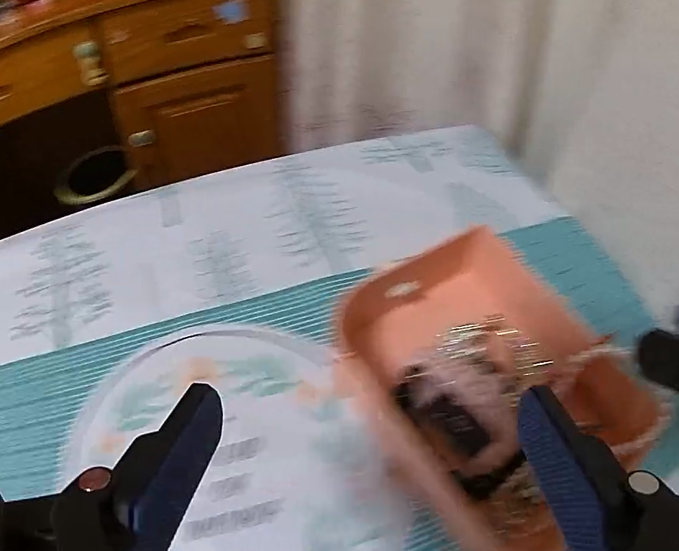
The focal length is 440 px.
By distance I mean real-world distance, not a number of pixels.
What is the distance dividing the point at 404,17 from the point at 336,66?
0.12 m

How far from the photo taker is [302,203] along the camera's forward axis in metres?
0.36

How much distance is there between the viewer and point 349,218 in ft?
1.14

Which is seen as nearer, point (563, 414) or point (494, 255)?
point (563, 414)

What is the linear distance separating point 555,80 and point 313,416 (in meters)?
0.38

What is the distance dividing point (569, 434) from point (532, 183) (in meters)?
0.36

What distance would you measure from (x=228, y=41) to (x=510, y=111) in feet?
1.94

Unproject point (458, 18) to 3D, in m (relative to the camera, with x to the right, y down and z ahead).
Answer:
(0.137, -0.305, 0.446)

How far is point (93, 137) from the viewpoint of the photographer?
42.72 inches

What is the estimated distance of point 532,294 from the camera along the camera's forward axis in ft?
0.85

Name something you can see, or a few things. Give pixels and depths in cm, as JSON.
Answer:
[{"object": "box", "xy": [439, 291], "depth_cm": 30.2}]

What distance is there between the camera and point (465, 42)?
1.482 ft

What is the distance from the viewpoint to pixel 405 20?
1.673 ft

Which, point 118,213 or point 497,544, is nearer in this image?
point 497,544

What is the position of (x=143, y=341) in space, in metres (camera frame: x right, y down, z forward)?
(-0.130, 0.044, 0.271)

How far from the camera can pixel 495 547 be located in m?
0.16

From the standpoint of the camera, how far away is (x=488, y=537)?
0.16 m
